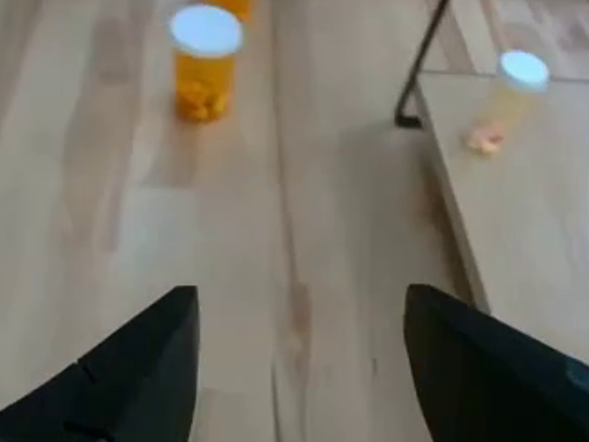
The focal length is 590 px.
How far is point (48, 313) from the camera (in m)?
0.31
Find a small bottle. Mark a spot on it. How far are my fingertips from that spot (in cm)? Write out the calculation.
Where the fingertips would meet: pixel (318, 316), depth ≈ 10.9 cm
Small bottle: pixel (524, 73), depth ≈ 31.1 cm
Ahead = object depth - fingertip depth = 31.1 - 10.9 = 20.2 cm
Right of the fingertips ≈ 12.9 cm
Down from the fingertips ≈ -9.3 cm
Distance = √(ahead² + right² + down²) = √(20.2² + 12.9² + (-9.3)²) = 25.7 cm
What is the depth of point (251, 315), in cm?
32.7
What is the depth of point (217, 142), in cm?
40.1
